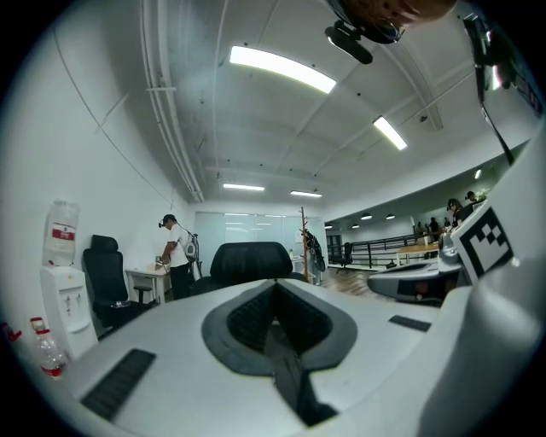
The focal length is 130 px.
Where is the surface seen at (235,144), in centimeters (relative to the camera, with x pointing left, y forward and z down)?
(96.5, 293.4, -185.6)

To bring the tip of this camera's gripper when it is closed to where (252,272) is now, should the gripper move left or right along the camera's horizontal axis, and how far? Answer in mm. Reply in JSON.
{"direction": "left", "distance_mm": 102}

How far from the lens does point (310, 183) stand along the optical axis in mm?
4883

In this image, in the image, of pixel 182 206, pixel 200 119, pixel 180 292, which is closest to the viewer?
pixel 180 292

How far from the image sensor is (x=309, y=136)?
2826mm

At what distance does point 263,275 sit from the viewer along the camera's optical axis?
528 millimetres

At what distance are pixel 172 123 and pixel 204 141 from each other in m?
1.534

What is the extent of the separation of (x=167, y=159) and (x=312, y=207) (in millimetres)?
5178

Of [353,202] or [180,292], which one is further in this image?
[353,202]

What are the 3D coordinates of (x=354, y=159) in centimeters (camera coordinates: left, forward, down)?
(-254.9, 351.1, -187.5)

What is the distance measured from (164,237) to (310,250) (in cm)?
337.2

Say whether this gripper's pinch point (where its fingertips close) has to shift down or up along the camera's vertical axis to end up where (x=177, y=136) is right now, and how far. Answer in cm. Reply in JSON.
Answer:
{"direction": "up", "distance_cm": 126.3}

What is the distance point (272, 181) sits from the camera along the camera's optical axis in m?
4.571

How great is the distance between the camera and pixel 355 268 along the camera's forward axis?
156.20 inches

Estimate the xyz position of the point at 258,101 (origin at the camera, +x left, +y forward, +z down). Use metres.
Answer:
(0.279, 1.884, -2.151)

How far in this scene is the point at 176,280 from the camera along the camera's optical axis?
4.457ft

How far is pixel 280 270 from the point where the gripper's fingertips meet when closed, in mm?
467

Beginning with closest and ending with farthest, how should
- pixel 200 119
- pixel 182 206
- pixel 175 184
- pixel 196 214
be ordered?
pixel 200 119 → pixel 175 184 → pixel 182 206 → pixel 196 214

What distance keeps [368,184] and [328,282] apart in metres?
3.288

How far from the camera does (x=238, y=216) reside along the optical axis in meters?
4.308

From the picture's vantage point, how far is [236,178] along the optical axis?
13.807ft

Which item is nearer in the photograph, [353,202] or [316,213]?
[353,202]

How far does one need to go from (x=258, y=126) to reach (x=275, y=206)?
9.467 feet

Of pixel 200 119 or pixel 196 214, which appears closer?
pixel 200 119

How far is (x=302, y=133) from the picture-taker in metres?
2.718

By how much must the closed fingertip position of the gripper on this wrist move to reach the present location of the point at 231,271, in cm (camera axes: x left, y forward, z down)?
(18.4, 38.7, 16.9)

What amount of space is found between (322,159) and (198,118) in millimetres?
3459
